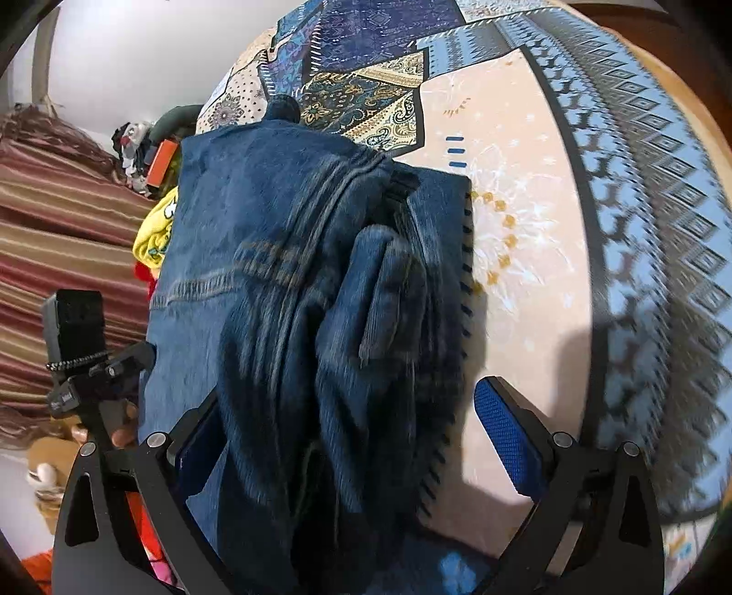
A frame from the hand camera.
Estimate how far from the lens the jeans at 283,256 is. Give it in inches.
3.5 inches
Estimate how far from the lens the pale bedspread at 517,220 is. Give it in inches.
4.1 inches
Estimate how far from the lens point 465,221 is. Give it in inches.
4.9 inches
